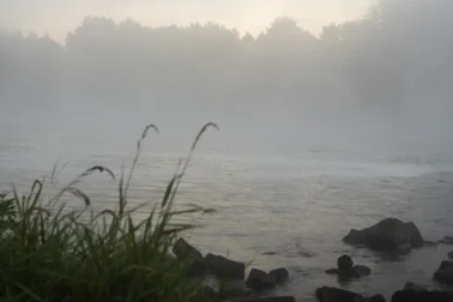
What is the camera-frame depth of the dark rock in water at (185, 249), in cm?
700.0
